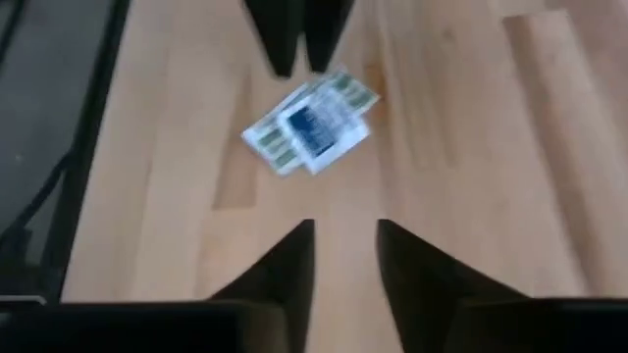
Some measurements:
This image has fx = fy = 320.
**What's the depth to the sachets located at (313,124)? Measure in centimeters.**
About 22.3 cm.

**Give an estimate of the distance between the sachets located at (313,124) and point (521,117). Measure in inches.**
5.5 in or so.

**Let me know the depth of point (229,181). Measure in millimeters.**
I'd say 223 mm.

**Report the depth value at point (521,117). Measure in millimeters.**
Maybe 209 mm.

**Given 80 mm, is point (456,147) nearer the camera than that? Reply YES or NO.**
NO

